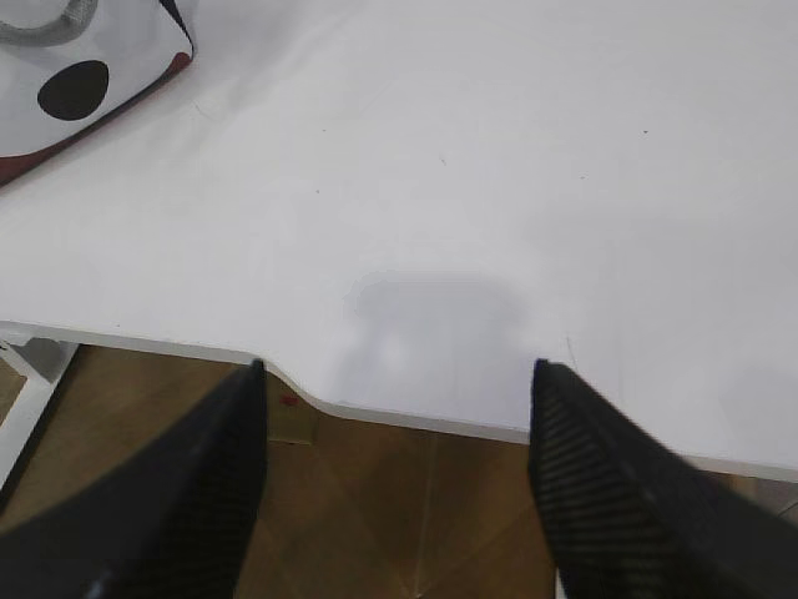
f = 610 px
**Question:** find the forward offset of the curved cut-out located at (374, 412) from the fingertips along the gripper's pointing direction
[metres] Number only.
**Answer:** 0.173

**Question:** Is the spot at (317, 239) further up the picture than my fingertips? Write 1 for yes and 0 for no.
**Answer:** 1

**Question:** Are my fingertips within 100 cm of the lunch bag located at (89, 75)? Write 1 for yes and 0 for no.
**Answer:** 1

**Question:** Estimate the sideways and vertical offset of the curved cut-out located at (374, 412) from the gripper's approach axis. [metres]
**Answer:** left: 0.009, down: 0.131

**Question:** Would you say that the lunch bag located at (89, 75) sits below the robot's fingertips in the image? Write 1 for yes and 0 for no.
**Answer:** 0

